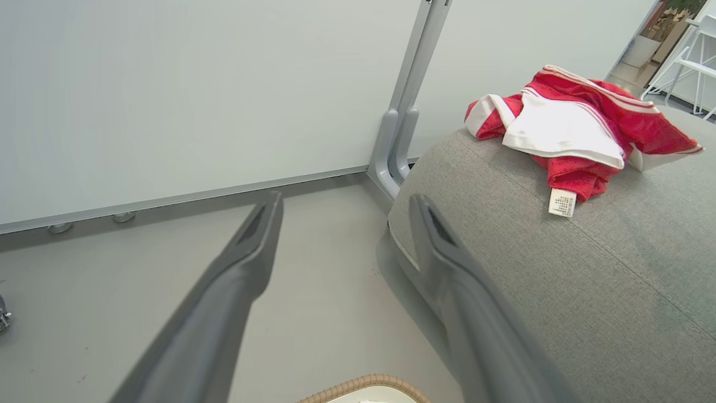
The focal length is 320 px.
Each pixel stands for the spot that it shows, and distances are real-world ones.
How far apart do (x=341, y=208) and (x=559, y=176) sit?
46.0 centimetres

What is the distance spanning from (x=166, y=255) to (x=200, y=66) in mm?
310

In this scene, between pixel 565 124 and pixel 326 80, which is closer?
pixel 565 124

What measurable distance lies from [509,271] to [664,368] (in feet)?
0.519

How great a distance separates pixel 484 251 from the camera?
15.80 inches

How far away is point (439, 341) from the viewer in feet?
1.791

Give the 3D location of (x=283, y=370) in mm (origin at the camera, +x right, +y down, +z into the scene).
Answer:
(-105, 240, 438)

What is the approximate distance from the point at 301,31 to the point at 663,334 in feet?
1.956

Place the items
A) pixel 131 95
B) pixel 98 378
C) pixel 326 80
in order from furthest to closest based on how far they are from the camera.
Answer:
pixel 326 80 → pixel 131 95 → pixel 98 378

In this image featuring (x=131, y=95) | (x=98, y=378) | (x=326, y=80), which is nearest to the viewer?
(x=98, y=378)

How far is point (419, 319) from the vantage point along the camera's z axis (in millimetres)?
571

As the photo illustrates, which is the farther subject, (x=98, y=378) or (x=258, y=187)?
(x=258, y=187)

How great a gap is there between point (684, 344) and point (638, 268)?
0.249 feet

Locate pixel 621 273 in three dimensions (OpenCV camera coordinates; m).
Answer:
(0.267, 0.073, 0.330)

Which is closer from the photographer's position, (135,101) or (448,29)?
(135,101)

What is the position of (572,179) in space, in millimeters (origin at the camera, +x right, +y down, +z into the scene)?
(240, -25, 368)

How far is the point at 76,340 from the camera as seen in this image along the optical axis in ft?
1.233

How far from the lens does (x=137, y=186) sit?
544mm

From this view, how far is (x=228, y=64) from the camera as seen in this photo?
0.496 meters

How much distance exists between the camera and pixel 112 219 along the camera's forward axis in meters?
0.531

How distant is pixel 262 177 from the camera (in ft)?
2.214

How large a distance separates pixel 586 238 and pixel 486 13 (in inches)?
20.85

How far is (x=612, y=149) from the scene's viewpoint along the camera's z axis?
0.349m
